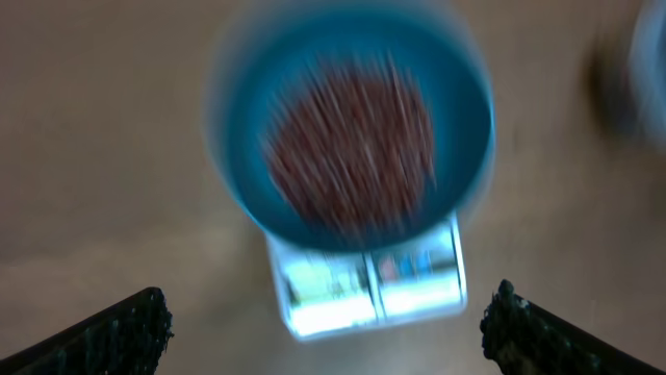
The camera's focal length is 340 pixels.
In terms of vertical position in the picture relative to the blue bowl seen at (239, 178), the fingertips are further down.
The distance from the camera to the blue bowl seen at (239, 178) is 20.4 centimeters.
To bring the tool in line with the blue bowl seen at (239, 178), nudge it left.
